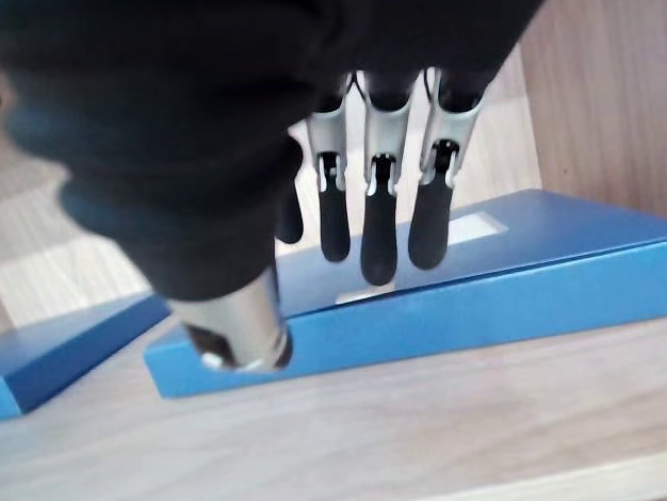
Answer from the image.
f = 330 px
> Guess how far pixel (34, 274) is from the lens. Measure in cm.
46.8
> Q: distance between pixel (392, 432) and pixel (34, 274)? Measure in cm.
56.5
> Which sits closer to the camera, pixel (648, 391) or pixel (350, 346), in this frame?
pixel (648, 391)
